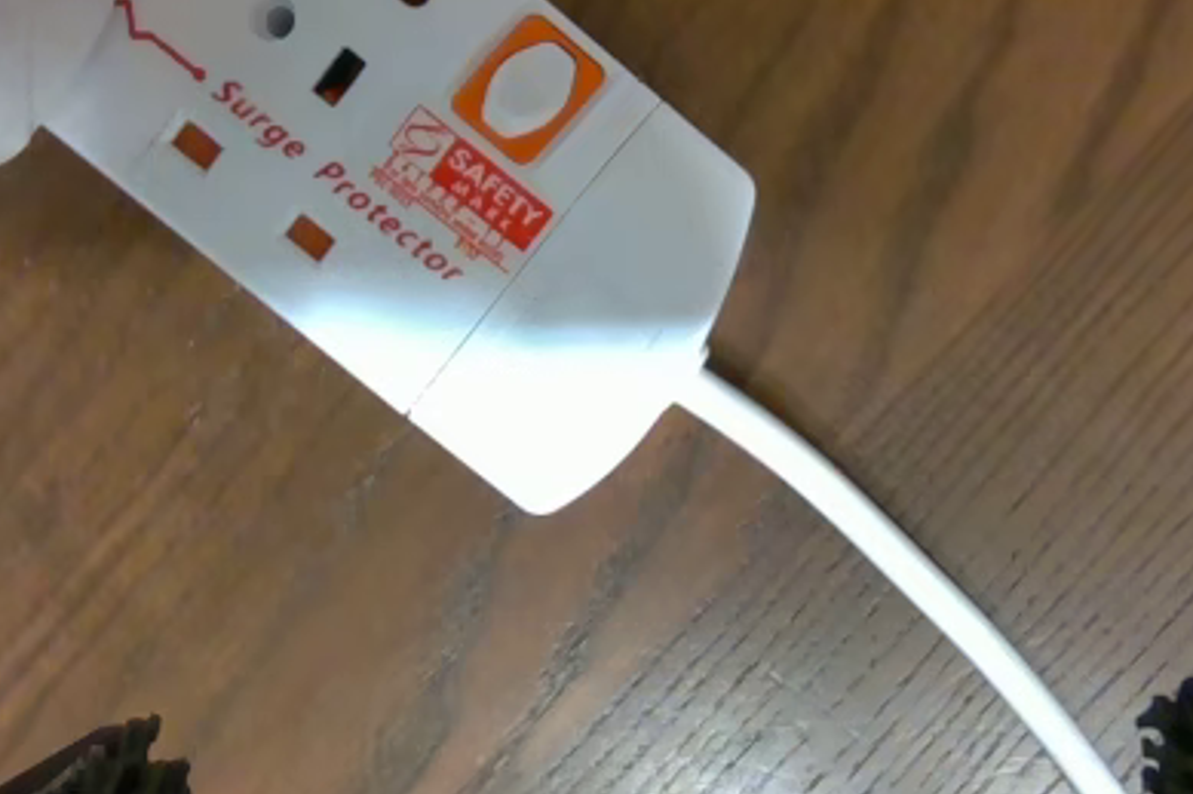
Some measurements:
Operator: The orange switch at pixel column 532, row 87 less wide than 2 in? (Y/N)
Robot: Y
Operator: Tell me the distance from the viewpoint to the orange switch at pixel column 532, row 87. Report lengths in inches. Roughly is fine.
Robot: 6 in, roughly.
